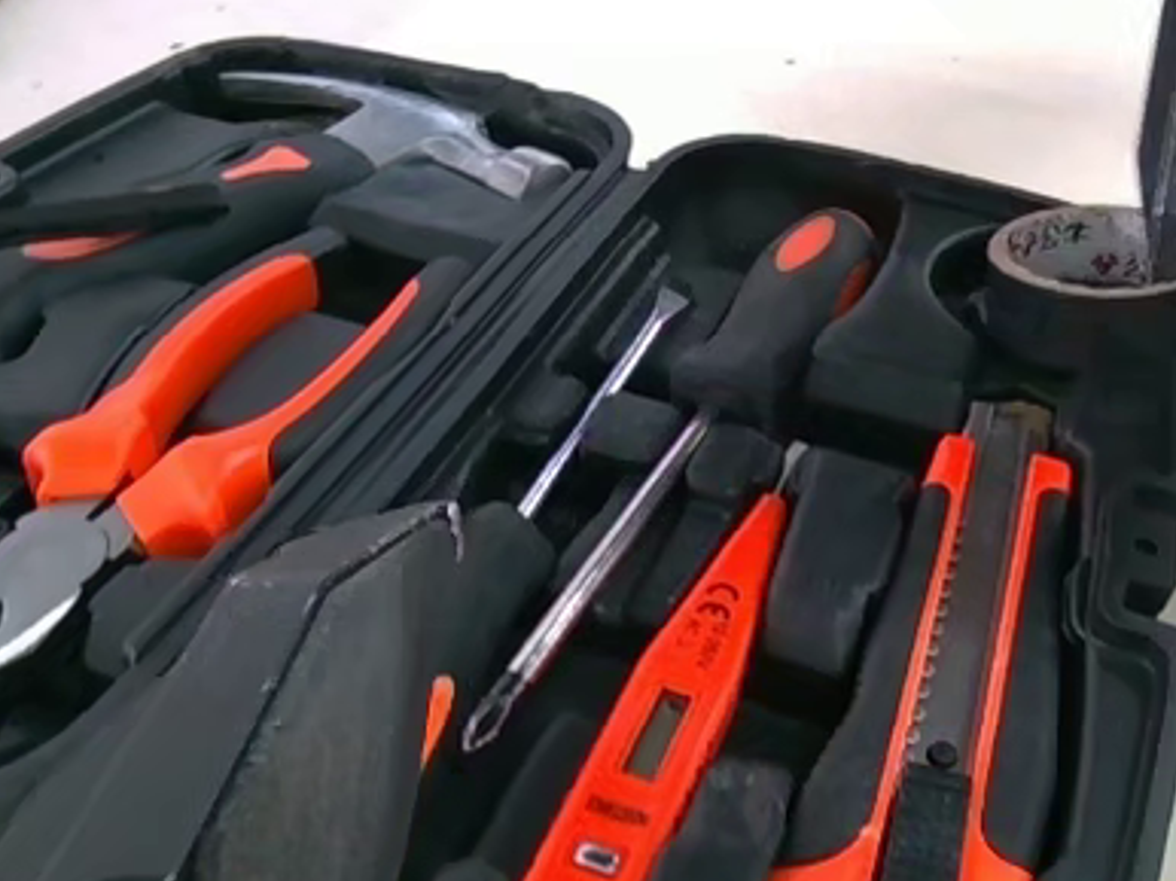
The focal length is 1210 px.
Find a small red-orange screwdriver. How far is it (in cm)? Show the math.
Position in the image: (632, 772)
Edge pixels: (601, 731), (699, 780)
Apparent size = √((699 - 601)² + (780 - 731)²) = 110 px
Real size ≈ 1.7 cm
Distance from the camera = focal length × real size / apparent size = 1210 × 1.7 / 110 = 18.7 cm
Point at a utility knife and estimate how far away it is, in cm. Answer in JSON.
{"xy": [949, 714], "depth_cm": 19.3}
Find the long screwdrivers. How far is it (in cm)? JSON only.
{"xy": [781, 321], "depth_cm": 26.2}
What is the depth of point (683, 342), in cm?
27.1
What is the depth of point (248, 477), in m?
0.214
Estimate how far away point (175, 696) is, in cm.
6.8
